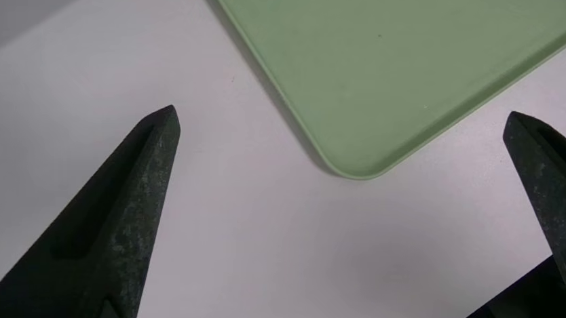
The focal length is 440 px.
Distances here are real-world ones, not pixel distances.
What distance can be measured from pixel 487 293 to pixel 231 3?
304 millimetres

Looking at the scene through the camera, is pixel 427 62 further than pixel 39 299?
Yes

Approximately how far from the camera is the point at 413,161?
0.336 meters

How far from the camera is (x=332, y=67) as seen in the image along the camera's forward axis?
324 millimetres

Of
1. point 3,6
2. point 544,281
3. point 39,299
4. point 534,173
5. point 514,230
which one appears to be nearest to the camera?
point 39,299

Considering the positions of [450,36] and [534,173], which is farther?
[450,36]

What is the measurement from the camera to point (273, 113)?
32.8 cm

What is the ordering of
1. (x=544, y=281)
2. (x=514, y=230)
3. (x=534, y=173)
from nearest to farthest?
(x=534, y=173) → (x=514, y=230) → (x=544, y=281)

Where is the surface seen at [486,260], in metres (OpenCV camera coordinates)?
(0.165, 0.082, 0.346)

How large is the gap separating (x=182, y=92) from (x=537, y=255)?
31.1cm

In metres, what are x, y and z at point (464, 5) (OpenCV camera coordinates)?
(0.141, -0.119, 0.325)

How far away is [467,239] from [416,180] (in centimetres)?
6.5

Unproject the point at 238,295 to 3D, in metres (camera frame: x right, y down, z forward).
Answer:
(-0.033, 0.104, 0.338)

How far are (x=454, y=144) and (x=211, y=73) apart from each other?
0.195 metres

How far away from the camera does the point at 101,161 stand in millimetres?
325

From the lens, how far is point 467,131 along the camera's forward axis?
33.6cm

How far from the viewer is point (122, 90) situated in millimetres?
321

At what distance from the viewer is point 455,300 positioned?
1.140 feet

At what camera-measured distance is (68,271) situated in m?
0.075

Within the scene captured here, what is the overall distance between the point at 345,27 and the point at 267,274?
7.73 inches

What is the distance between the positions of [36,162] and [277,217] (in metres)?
0.178

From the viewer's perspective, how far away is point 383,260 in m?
0.342
